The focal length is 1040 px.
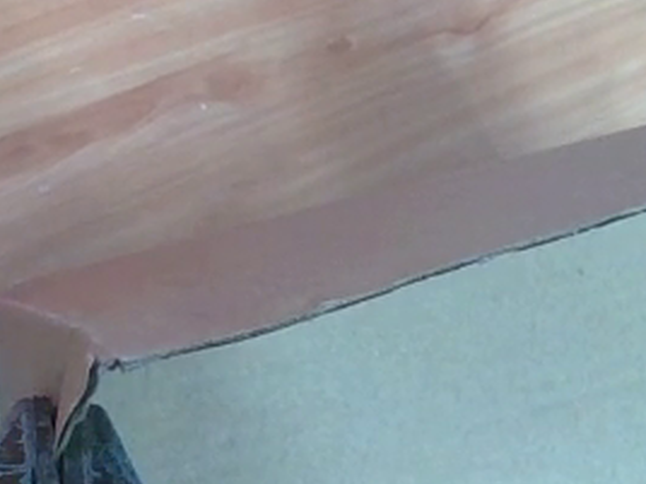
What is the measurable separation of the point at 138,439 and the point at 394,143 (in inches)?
10.90

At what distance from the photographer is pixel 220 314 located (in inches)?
7.35

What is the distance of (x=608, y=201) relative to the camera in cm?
22.2

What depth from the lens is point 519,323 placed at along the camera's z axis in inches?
7.85

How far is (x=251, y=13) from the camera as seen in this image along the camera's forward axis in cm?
40.4

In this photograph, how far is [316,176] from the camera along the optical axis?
40.6 cm

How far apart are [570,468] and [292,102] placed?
23.1cm

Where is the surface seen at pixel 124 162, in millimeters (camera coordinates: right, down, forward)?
(-71, -29, 370)

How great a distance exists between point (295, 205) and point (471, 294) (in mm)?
211

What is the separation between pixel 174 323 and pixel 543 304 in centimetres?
6.7

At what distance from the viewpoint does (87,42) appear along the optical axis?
1.213ft

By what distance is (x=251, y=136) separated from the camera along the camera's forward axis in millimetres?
396

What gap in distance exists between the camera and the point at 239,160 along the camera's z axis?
1.286 ft

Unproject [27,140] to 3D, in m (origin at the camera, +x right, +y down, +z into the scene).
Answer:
(-0.102, -0.036, 0.353)

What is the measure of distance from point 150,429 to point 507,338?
0.07 meters

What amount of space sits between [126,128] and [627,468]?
0.22 m

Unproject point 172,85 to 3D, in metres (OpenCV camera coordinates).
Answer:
(-0.055, -0.057, 0.383)

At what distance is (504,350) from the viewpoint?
0.649 feet
